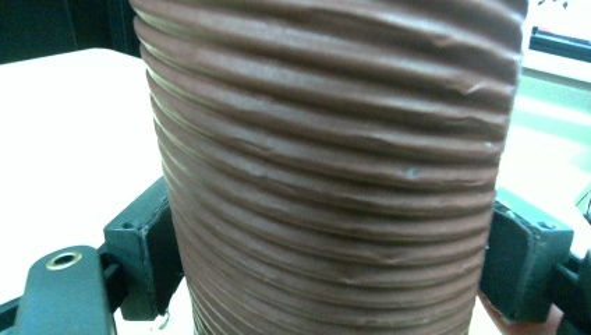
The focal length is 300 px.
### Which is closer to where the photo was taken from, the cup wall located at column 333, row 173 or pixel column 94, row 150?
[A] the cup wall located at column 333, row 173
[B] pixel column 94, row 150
A

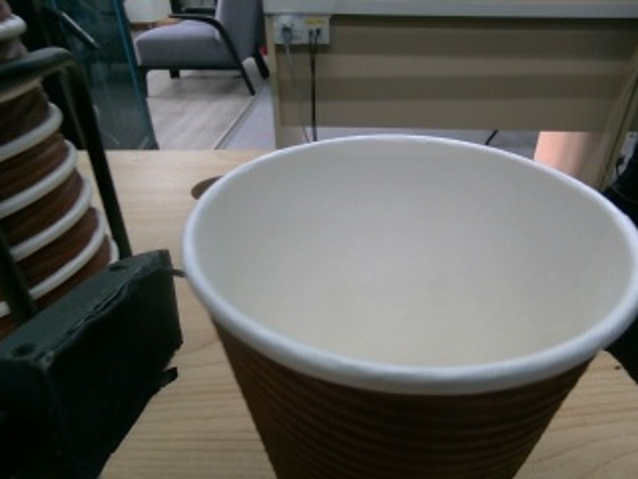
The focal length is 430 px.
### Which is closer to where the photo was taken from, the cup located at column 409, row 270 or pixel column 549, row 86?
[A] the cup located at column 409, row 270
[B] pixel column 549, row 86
A

